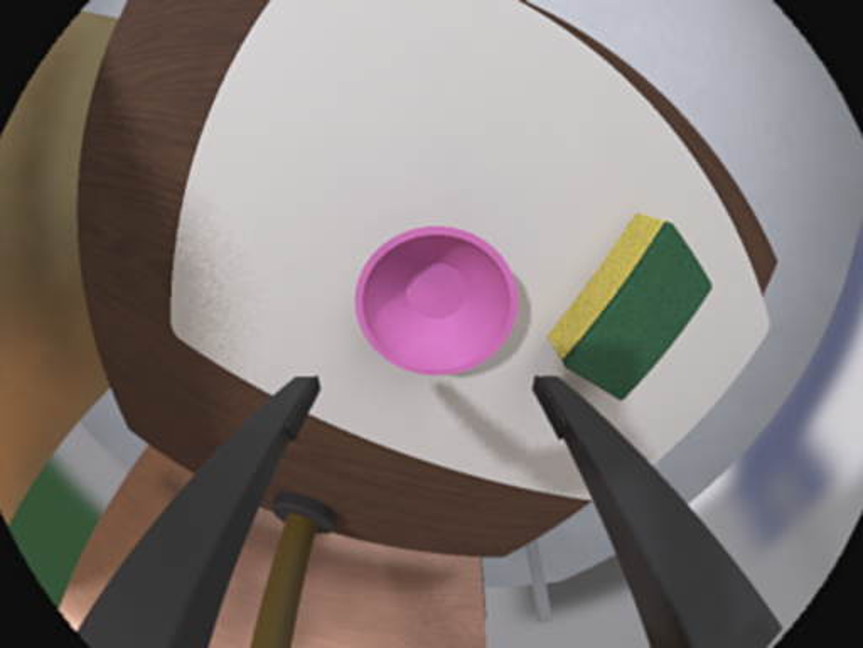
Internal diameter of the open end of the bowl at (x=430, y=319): 0.07 meters
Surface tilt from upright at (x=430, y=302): 90 deg
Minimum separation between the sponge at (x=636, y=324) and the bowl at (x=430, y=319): 0.04 meters
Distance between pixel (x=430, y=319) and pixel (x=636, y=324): 0.12 meters
